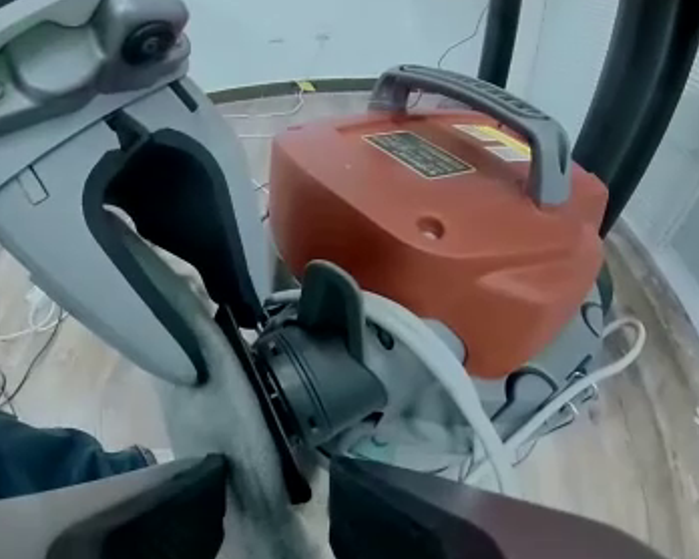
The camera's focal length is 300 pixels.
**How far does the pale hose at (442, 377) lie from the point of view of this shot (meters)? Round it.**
0.12 metres

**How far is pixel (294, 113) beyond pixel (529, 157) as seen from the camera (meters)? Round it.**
1.26 metres

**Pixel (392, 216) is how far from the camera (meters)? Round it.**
0.13 metres

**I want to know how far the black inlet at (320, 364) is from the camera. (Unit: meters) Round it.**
0.13 metres

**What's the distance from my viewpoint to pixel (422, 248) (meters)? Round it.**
0.12 metres

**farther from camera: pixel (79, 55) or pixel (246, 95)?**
pixel (246, 95)

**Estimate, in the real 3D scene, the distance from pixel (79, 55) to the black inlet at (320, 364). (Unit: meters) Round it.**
0.14 metres

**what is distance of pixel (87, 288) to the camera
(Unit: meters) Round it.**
0.07 metres

